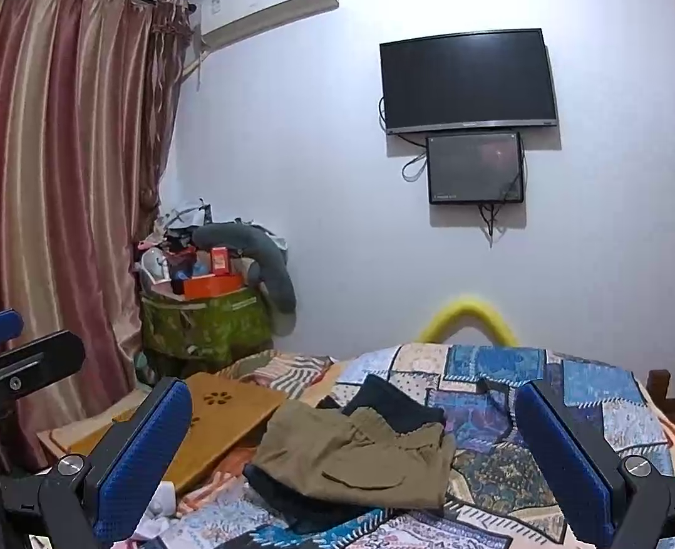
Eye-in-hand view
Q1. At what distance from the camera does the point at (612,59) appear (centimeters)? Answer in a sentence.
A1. The range from the camera to the point at (612,59) is 114.0 cm.

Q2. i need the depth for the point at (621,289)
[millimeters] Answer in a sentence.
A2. The estimated depth of the point at (621,289) from the camera is 1306 mm.

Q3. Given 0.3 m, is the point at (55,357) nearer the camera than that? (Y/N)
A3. Y

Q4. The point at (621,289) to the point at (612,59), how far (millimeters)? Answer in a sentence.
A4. A string stretched from the point at (621,289) to the point at (612,59) would measure 995 mm.

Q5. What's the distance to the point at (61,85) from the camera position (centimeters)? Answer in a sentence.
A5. In camera coordinates, the point at (61,85) has a depth of 135.1 cm.

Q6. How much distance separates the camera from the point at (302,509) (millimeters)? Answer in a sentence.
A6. From the viewpoint of this photo, the point at (302,509) is 505 mm away.

